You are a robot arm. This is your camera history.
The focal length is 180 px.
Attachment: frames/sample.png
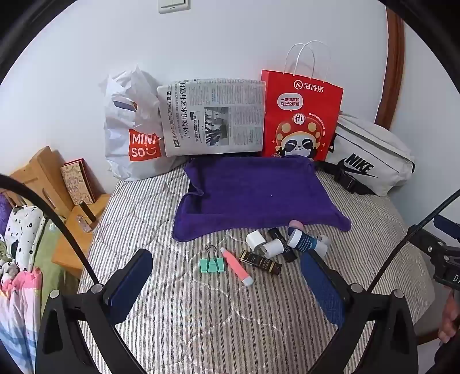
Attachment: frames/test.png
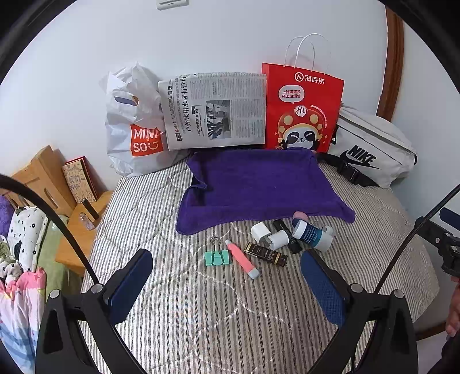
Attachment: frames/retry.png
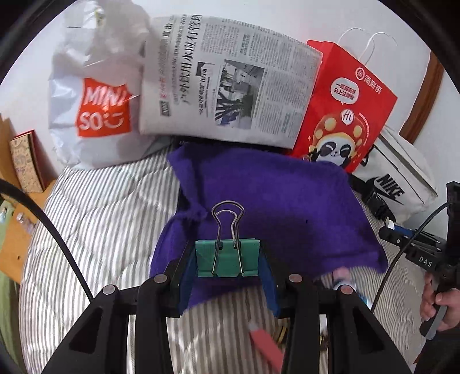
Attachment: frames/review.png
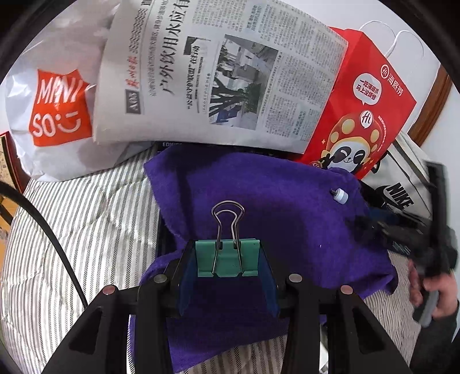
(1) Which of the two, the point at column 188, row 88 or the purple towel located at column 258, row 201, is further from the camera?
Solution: purple towel located at column 258, row 201
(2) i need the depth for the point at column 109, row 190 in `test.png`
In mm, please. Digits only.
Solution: 699
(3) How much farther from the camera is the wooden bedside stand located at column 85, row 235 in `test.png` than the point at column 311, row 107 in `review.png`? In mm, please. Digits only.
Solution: 327
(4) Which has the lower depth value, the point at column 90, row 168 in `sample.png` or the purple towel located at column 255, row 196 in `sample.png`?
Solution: purple towel located at column 255, row 196 in `sample.png`
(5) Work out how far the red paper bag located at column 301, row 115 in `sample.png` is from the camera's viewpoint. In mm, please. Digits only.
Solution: 413
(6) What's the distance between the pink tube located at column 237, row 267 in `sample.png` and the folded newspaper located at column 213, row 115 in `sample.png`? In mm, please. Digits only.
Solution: 355
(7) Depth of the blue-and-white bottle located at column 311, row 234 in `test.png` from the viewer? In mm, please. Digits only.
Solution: 288
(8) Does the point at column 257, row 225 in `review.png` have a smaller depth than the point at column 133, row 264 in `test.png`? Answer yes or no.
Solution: no
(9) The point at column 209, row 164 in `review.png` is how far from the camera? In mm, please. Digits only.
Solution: 216
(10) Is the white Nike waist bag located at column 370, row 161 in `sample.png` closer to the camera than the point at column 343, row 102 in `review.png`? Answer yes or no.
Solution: no
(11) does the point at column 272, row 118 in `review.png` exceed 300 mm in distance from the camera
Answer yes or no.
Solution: no
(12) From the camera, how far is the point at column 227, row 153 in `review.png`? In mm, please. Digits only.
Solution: 220
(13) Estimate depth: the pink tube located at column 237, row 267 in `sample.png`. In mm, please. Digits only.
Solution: 291
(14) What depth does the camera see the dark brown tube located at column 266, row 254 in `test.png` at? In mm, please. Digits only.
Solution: 296
